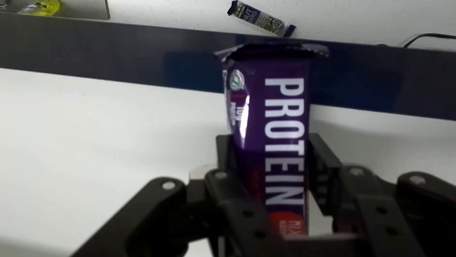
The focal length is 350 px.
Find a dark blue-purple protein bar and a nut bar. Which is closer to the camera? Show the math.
Dark blue-purple protein bar: at (270, 108), depth ≈ 14.6 cm
Nut bar: at (261, 18), depth ≈ 84.6 cm
Comparison: 14.6 < 84.6
Closer to the camera: dark blue-purple protein bar
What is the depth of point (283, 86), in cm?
14.4
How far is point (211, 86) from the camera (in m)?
0.200
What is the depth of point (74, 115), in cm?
23.6
